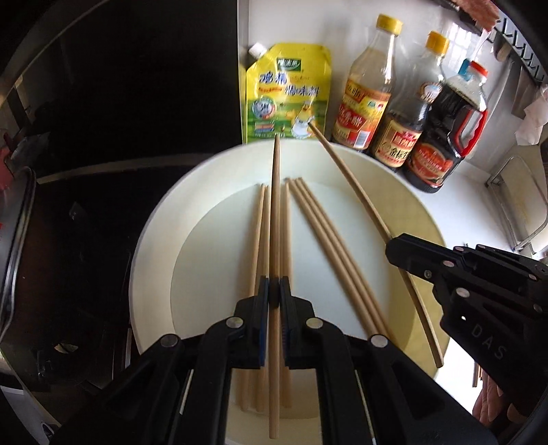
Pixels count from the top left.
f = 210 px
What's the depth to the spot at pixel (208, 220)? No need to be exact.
22cm
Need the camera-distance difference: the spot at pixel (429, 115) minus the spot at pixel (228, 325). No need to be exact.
14cm
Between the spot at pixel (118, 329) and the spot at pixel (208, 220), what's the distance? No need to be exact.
17cm
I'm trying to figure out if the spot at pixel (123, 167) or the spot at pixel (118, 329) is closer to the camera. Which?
The spot at pixel (118, 329)
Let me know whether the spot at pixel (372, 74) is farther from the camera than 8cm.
Yes
